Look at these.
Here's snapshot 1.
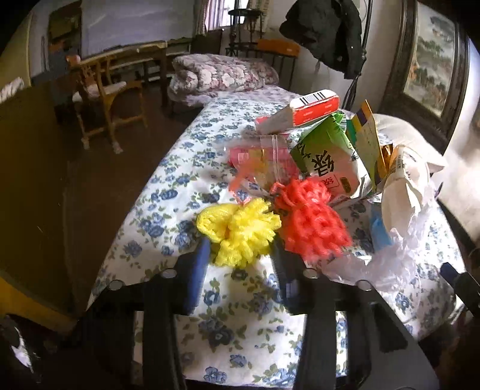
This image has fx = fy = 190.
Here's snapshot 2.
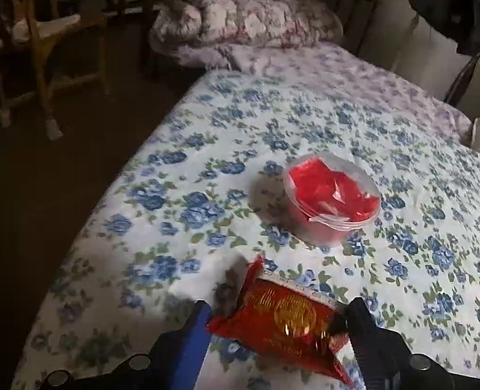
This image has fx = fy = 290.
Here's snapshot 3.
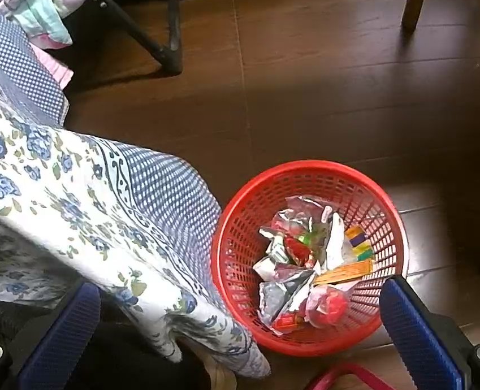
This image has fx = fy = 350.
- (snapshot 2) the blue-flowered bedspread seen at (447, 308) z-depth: 5 inches
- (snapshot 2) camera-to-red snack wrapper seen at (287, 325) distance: 4 inches
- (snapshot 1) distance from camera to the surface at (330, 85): 49 inches
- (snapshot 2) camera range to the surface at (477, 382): 2 inches
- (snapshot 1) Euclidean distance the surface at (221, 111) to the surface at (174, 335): 14 inches
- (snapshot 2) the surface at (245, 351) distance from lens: 5 inches
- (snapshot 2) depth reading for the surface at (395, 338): 3 inches
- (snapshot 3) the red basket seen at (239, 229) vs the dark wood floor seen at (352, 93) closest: the red basket
